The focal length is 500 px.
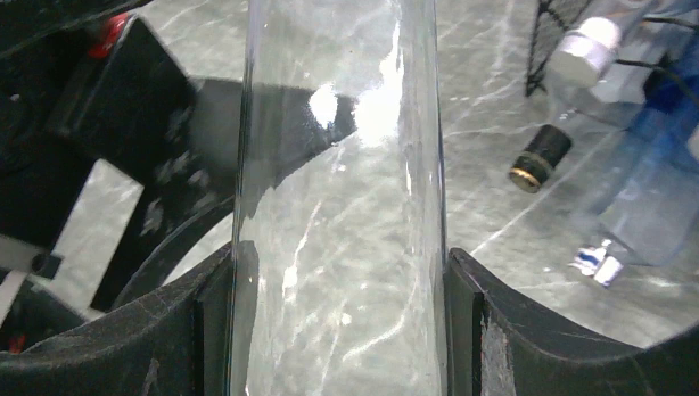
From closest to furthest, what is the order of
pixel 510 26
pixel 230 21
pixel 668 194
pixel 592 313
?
1. pixel 668 194
2. pixel 592 313
3. pixel 510 26
4. pixel 230 21

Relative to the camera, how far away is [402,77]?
0.449 ft

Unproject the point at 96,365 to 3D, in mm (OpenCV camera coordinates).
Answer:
(-32, 21, 63)

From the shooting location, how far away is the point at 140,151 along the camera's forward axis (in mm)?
186

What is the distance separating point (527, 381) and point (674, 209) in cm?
34.2

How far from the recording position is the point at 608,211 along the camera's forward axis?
343 millimetres

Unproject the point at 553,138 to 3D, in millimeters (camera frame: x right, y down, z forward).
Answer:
(159, -46, 376)

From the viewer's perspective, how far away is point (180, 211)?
0.620 ft

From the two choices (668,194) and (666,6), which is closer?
(666,6)

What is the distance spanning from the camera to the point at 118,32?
6.72 inches

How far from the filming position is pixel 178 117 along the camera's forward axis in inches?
7.94

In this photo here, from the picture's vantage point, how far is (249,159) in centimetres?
13.2

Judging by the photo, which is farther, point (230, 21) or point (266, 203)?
point (230, 21)

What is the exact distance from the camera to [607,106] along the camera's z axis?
38.1 centimetres

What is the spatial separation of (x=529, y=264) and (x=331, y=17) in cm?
33.6

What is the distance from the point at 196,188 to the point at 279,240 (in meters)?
0.080

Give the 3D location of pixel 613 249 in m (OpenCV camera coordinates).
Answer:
(0.190, 0.037, 0.347)

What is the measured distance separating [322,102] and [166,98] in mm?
91

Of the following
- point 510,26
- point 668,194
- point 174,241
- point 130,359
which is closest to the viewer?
point 130,359

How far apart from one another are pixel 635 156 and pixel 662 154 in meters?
0.047

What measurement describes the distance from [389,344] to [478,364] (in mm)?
28

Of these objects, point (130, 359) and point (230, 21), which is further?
point (230, 21)

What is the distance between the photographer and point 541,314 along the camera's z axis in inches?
3.53
